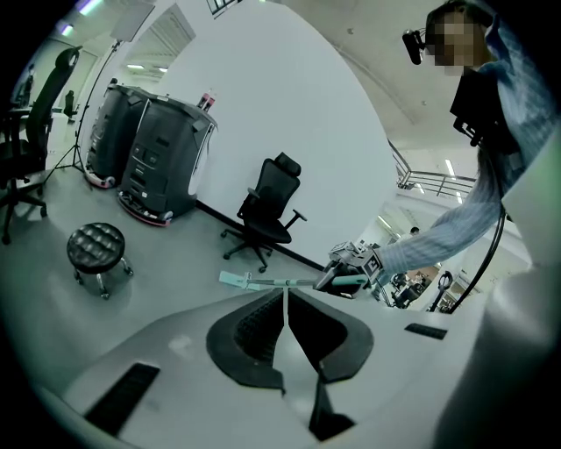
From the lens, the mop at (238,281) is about 1.04 metres away.
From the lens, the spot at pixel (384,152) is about 1.51 metres away.
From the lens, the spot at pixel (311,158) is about 1.51 metres away.
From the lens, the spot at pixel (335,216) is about 1.82 metres away.
